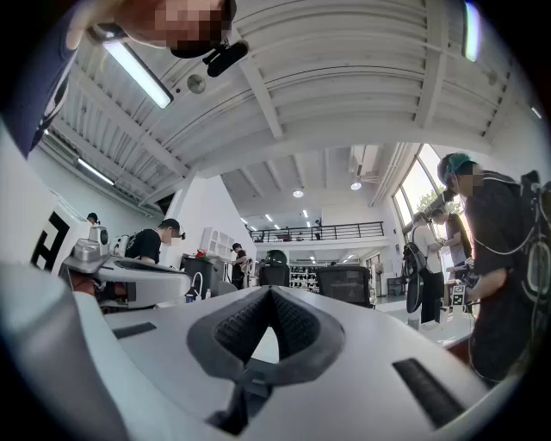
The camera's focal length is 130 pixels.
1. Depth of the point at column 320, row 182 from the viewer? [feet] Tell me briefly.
21.4 ft, roughly.
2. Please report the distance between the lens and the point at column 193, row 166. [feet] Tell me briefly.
Close to 6.5 ft.
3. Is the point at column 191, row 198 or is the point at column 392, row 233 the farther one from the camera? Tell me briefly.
My answer is the point at column 392, row 233.
